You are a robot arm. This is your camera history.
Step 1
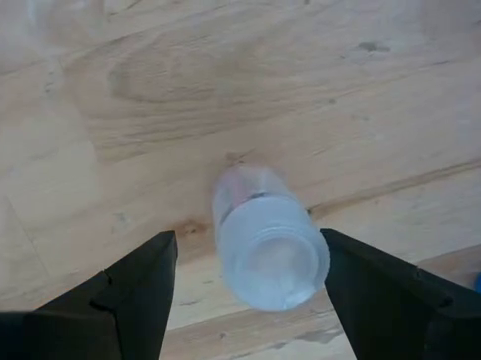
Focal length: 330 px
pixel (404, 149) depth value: 15.5 centimetres
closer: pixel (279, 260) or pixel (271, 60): pixel (279, 260)
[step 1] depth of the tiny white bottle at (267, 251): 8.9 centimetres
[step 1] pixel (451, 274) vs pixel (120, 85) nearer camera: pixel (120, 85)
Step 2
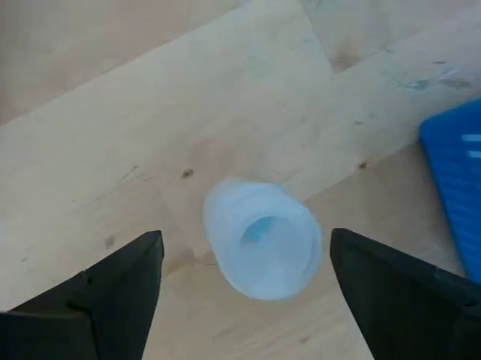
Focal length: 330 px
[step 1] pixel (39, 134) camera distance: 13.4 centimetres
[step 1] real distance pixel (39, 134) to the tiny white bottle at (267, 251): 11.2 centimetres
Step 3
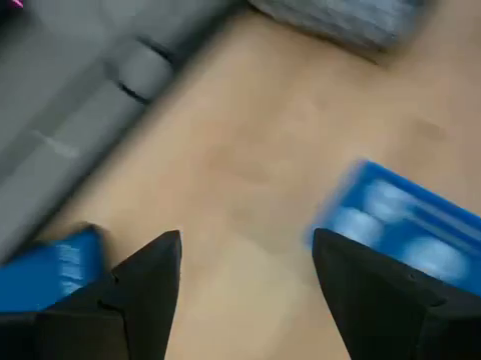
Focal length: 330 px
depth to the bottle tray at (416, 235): 32.6 centimetres
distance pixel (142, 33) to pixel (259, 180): 32.5 centimetres
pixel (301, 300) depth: 34.3 centimetres
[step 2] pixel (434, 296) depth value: 6.5 centimetres
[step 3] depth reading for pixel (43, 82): 49.7 centimetres
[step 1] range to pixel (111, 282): 6.6 centimetres
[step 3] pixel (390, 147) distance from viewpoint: 41.4 centimetres
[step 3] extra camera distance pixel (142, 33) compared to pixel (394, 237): 19.3 centimetres
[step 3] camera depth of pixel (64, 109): 47.0 centimetres
